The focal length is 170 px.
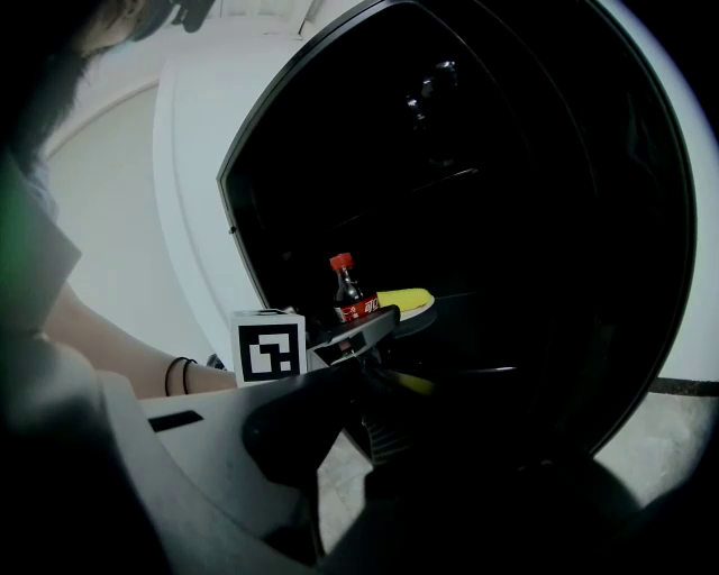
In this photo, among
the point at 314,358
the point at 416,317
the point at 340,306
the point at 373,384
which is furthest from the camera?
the point at 416,317

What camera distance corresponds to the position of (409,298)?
344mm

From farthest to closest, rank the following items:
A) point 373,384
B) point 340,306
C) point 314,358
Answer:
1. point 340,306
2. point 314,358
3. point 373,384

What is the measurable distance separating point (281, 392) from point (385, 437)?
0.065 m

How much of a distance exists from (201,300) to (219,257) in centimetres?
17.0

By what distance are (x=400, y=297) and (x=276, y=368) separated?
27.7cm

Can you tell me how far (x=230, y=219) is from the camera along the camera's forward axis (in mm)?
226

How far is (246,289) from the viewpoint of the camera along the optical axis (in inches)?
22.29

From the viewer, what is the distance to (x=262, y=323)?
0.133 metres

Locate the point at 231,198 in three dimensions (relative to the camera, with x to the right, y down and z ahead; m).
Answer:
(-0.201, -0.137, 0.214)

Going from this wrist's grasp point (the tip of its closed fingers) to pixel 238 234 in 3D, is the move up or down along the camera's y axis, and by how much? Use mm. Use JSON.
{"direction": "up", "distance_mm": 132}

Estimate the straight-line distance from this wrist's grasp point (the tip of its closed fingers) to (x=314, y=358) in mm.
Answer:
61

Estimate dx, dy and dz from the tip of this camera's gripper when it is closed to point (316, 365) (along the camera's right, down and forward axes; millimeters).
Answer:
(-35, 25, 46)

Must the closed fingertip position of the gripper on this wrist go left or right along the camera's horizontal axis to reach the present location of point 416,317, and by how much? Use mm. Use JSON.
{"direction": "right", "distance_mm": 116}

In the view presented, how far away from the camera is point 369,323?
182 millimetres

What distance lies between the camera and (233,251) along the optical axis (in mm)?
537

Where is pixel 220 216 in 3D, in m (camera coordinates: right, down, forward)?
(-0.517, -0.257, 0.505)

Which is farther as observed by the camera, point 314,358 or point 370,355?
point 370,355

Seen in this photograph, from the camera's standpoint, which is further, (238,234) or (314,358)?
(238,234)

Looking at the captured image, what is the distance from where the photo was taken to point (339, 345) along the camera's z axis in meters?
0.173

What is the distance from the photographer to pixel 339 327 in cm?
18.7

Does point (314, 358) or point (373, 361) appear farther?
point (373, 361)

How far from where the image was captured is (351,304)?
20.8 cm

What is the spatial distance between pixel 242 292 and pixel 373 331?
0.586 m

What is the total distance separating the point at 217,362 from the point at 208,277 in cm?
40.4

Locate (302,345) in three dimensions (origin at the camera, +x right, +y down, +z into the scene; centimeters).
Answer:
(-5.2, 5.5, 14.6)

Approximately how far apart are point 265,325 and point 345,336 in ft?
0.253
